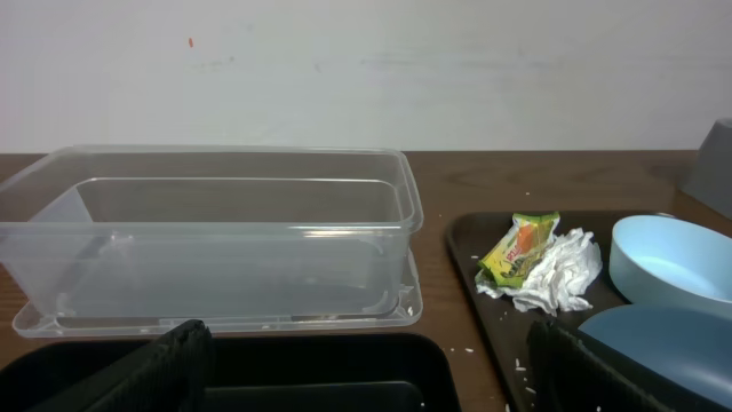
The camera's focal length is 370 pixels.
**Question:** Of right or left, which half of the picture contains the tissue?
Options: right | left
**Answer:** right

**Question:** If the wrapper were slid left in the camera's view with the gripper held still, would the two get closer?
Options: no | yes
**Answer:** yes

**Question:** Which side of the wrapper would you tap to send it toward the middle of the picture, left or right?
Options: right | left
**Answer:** right

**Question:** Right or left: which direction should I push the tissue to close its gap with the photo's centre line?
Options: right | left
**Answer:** left

